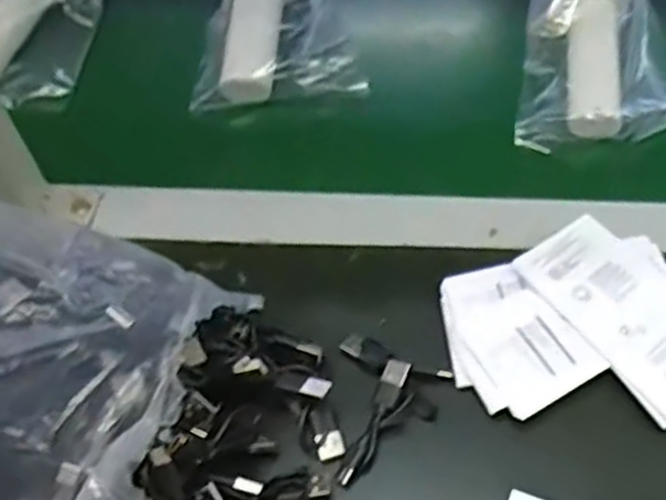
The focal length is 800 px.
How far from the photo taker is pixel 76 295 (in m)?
0.347

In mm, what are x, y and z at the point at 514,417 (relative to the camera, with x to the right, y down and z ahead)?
(90, 84, 385)

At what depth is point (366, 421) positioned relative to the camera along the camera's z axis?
1.292ft

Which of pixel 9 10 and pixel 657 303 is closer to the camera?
pixel 657 303

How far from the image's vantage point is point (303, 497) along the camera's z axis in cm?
37.3

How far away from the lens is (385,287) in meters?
0.445

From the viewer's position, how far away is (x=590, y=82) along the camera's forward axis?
0.522 m

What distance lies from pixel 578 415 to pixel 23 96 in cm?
43.8

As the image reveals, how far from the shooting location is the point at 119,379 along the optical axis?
341 mm

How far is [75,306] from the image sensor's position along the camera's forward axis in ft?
1.118

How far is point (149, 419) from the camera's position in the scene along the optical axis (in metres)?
0.341

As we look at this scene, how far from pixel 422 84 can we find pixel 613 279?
0.228 metres

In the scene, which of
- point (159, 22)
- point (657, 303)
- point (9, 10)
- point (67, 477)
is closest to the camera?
point (67, 477)

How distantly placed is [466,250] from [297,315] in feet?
0.345

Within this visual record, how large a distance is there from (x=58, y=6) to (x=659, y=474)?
1.716 ft

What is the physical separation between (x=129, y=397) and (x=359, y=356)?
0.399 ft

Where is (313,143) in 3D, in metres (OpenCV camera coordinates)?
(-0.012, -0.073, 0.574)

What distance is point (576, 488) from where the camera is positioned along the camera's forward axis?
366 mm

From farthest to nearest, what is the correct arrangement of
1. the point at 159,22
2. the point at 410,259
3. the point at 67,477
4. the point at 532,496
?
1. the point at 159,22
2. the point at 410,259
3. the point at 532,496
4. the point at 67,477

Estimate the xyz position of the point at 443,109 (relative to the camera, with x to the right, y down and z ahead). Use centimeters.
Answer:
(8.0, -10.0, 57.8)

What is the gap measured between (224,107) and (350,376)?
231 millimetres

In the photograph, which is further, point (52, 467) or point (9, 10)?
point (9, 10)
